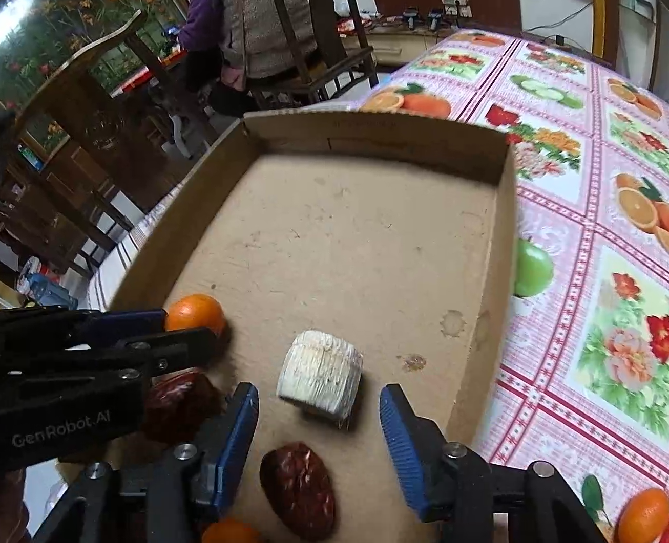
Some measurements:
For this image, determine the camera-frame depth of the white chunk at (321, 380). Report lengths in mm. 116 mm
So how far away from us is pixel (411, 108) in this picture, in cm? 25.3 cm
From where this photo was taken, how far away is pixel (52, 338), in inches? 4.3 in
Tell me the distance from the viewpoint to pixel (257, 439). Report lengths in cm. 13.8 cm
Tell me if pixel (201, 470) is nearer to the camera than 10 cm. yes
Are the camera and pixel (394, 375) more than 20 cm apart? no
